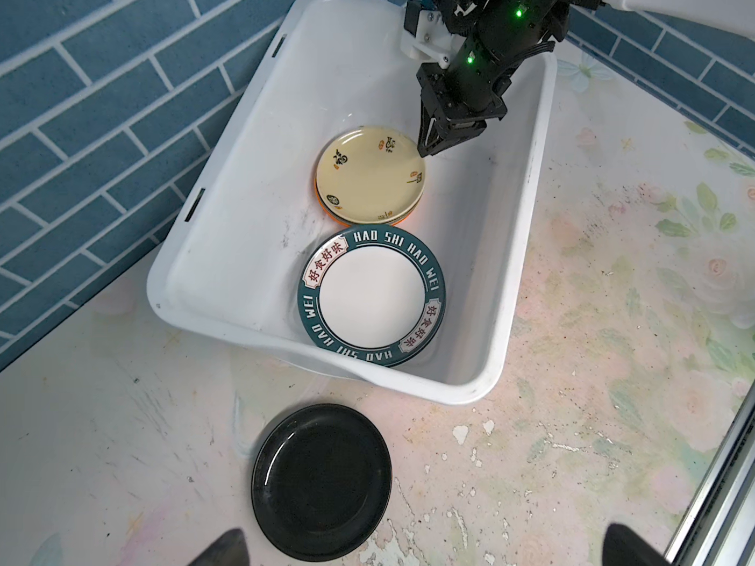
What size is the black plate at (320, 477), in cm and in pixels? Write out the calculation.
Actual size ~ 15.0 cm
Edges: (251, 482), (391, 482)
Size in the image = 391 - 251 = 140 px
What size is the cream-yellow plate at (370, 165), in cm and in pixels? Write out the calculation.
Actual size ~ 14.7 cm
Edges: (315, 175), (424, 175)
Size in the image = 424 - 315 = 109 px
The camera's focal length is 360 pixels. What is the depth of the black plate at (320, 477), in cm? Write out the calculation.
Distance = focal length * actual size / size in the image = 360 * 15.0 / 140 = 38.6 cm
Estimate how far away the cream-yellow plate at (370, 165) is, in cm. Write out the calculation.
Distance = focal length * actual size / size in the image = 360 * 14.7 / 109 = 48.6 cm
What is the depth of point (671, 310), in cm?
48.8
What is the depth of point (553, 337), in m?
0.469
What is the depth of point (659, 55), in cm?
62.4
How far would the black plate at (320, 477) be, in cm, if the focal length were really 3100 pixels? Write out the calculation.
Distance = focal length * actual size / size in the image = 3100 * 15.0 / 140 = 332.1 cm
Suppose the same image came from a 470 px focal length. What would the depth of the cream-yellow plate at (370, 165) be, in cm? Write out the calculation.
Distance = focal length * actual size / size in the image = 470 * 14.7 / 109 = 63.4 cm
